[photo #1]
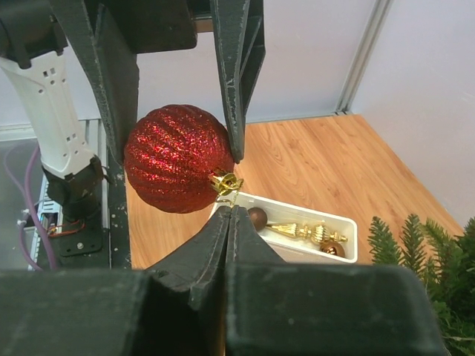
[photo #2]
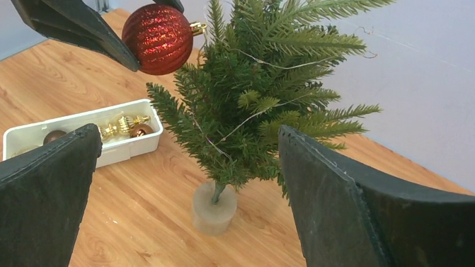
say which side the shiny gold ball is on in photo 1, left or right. Right
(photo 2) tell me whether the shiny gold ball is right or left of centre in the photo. Left
